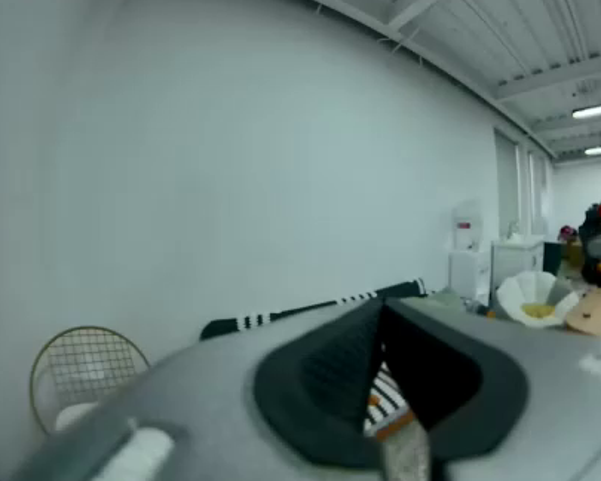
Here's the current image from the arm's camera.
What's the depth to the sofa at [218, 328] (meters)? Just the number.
1.478
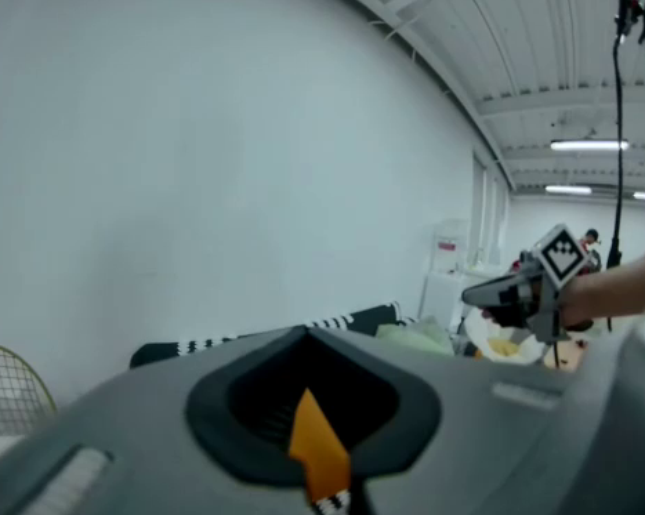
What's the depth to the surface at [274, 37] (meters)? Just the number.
0.765
